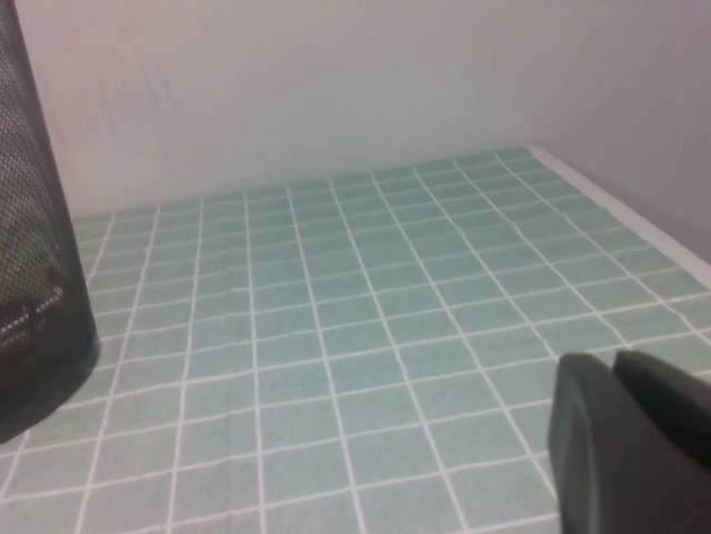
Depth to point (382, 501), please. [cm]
Point (382, 501) sits about 35.4 cm away.

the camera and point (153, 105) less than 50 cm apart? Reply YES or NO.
NO.

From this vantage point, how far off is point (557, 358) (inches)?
Maybe 17.4 in.

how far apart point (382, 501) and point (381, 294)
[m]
That's roughly 0.212 m.

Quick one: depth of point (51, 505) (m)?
I'd estimate 0.378 m.

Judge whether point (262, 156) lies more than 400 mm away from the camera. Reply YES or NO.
YES.

